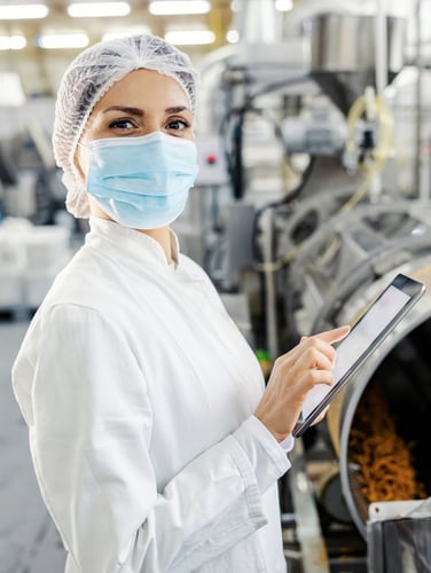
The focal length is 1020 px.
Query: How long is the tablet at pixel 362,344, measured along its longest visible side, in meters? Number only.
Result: 0.232
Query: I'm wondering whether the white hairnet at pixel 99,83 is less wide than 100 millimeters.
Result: No
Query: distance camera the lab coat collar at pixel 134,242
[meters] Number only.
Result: 1.263
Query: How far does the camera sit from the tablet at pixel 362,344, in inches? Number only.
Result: 47.6
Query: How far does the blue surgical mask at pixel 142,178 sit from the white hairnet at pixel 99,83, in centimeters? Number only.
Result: 12.6
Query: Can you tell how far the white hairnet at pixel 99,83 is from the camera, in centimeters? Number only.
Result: 122.9
